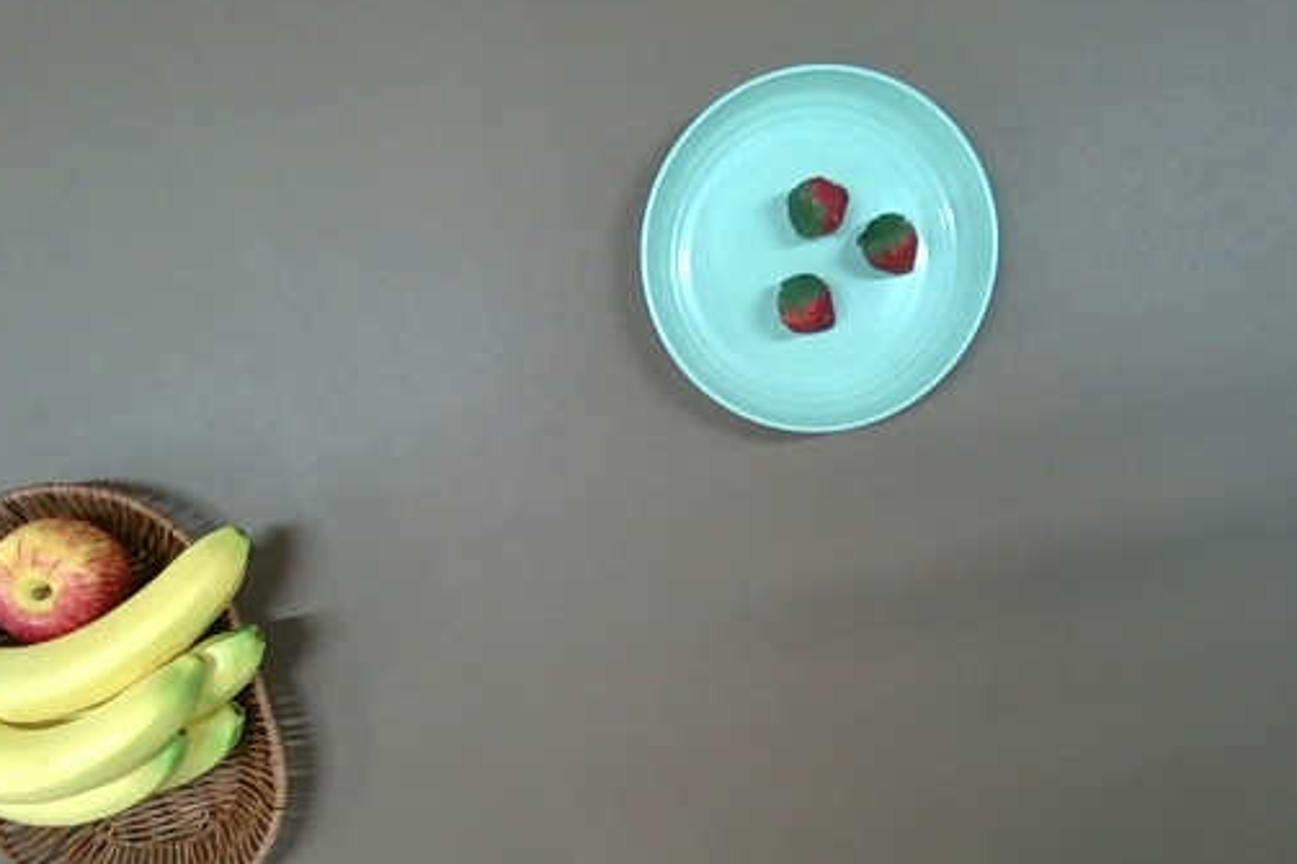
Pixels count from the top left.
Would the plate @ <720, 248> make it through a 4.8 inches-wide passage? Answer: no
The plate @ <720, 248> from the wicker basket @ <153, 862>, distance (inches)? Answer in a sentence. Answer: The segment joining the plate @ <720, 248> and the wicker basket @ <153, 862> has a length of 21 inches.
